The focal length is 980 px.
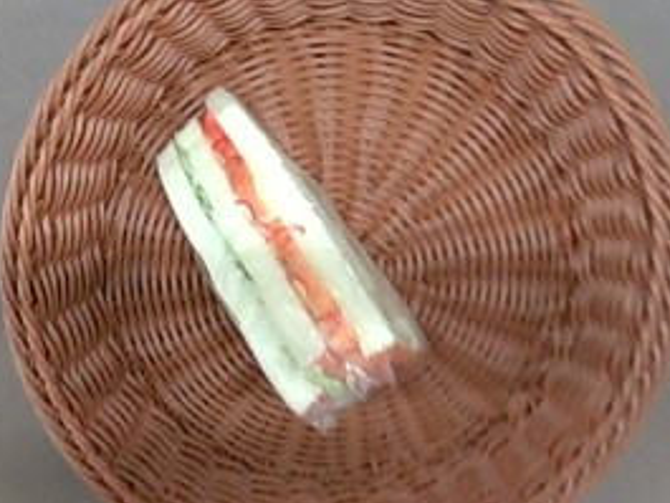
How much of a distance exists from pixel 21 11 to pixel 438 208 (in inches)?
8.22

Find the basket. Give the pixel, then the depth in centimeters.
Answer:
(544, 135), 45.6 centimeters

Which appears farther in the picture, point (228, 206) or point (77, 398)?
point (77, 398)

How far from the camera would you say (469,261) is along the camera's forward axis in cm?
46.2

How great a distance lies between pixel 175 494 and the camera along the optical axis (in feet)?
1.476

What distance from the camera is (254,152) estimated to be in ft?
1.322

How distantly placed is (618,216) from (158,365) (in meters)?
0.221

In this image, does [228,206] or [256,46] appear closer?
[228,206]

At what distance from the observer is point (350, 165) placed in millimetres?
449

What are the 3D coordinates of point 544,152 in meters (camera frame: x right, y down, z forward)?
(0.094, -0.043, 0.459)

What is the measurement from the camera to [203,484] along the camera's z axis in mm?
461

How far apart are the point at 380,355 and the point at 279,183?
0.275 feet

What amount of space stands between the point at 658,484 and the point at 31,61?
0.371 metres

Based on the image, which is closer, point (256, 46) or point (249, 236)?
point (249, 236)

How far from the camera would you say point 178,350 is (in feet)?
1.538

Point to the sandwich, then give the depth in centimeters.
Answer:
[284, 261], 37.4 centimeters

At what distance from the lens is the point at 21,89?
457mm

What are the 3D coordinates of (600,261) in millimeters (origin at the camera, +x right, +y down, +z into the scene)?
(119, 6, 453)

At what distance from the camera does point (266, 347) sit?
362 millimetres
